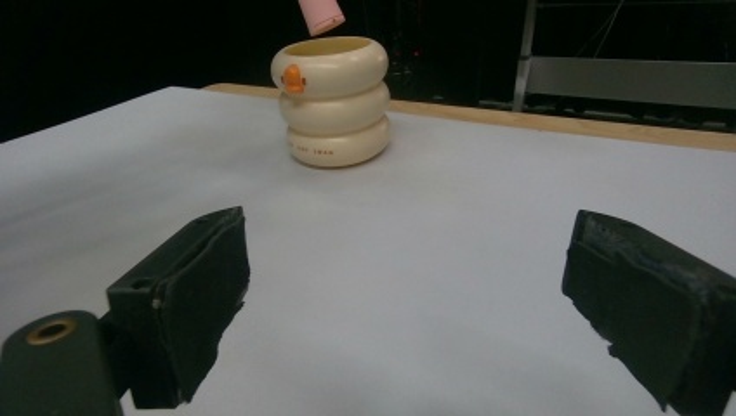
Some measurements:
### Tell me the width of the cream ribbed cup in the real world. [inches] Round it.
Looks like 4 inches.

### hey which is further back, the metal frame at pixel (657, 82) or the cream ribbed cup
The metal frame sits farther back.

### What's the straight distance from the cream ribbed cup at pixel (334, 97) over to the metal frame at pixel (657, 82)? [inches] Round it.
My estimate is 60 inches.

